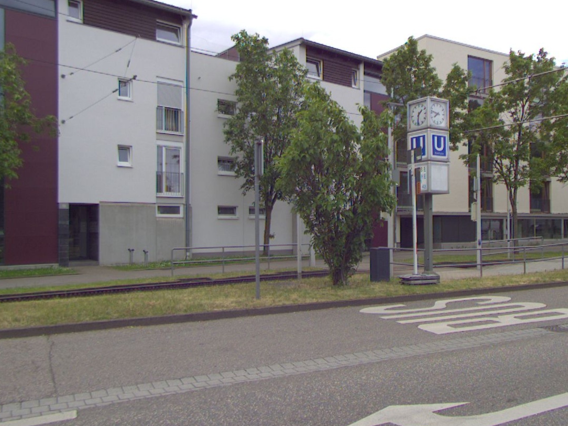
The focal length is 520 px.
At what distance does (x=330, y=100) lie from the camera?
11.0 metres

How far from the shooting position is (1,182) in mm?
19358

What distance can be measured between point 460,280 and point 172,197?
585 inches

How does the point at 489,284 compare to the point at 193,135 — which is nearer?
the point at 489,284

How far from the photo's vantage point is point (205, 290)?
34.0 ft

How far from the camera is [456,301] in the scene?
10014 millimetres

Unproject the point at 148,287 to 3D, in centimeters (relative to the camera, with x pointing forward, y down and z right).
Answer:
(1229, 169, -319)

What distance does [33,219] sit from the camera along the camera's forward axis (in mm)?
19970

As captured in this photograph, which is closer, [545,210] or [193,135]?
[193,135]

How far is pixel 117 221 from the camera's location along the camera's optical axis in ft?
71.5

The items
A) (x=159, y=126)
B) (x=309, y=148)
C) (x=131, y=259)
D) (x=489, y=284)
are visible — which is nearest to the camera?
(x=309, y=148)

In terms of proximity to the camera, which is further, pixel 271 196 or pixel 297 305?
pixel 271 196

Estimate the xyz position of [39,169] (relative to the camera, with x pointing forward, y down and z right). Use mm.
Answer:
(20118, -1612, -9397)

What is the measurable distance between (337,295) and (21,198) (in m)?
14.9

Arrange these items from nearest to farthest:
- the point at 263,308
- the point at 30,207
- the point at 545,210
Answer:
the point at 263,308
the point at 30,207
the point at 545,210

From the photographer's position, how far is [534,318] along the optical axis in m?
8.49

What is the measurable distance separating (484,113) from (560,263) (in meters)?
11.4

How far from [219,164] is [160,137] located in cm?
377

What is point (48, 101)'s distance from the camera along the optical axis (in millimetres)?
20344

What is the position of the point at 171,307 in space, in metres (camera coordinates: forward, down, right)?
(8.56, 1.50, -1.86)

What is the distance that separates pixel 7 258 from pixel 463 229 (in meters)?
26.3

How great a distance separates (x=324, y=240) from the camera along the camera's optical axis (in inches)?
440

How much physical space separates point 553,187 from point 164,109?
103ft
